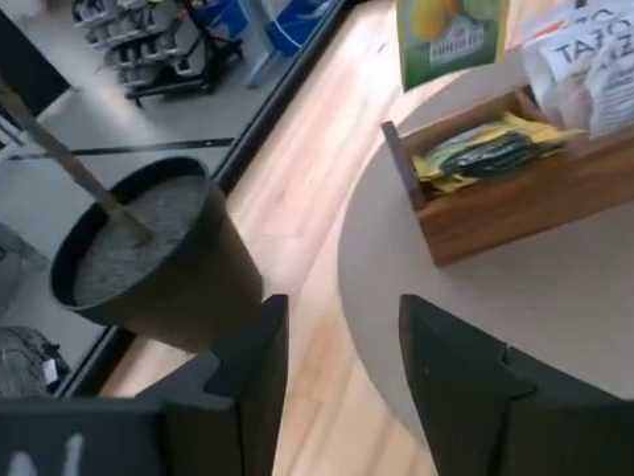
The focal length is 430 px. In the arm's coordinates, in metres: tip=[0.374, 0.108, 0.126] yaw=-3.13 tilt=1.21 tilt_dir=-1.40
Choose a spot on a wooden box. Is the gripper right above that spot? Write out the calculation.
Wooden box: at (613, 169)
Where the gripper would land: below the picture
Error right in the picture ≈ 0.121 m
Error up in the picture ≈ 0.115 m
Picture right, in the arm's axes = (cos(yaw), sin(yaw)) = (cos(-3.13), sin(-3.13)) = (-1.000, -0.012)
Picture up, in the arm's axes = (-sin(yaw), cos(yaw)) = (0.012, -1.000)
Move = error right × picture right + error up × picture up = 0.121 × (-1.000, -0.012) + 0.115 × (0.012, -1.000) = (-0.120, -0.116) m
Goal = tip + move = (0.374, 0.108) + (-0.120, -0.116) = (0.254, -0.008) m
Length of the move = √((-0.120)² + (-0.116)²) = 0.167 m
Lined up (within 0.02 m)? 0.167 ≥ 0.02, so no
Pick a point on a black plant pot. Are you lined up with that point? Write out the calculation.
Black plant pot: at (193, 299)
Where the gripper would land: below the picture
Error right in the picture ≈ -0.113 m
Error up in the picture ≈ 0.094 m
Picture right, in the arm's axes = (cos(yaw), sin(yaw)) = (cos(-3.13), sin(-3.13)) = (-1.000, -0.012)
Picture up, in the arm's axes = (-sin(yaw), cos(yaw)) = (0.012, -1.000)
Move = error right × picture right + error up × picture up = -0.113 × (-1.000, -0.012) + 0.094 × (0.012, -1.000) = (0.114, -0.093) m
Goal = tip + move = (0.374, 0.108) + (0.114, -0.093) = (0.488, 0.015) m
Length of the move = √(0.114² + (-0.093)²) = 0.147 m
Lined up (within 0.02 m)? 0.147 ≥ 0.02, so no
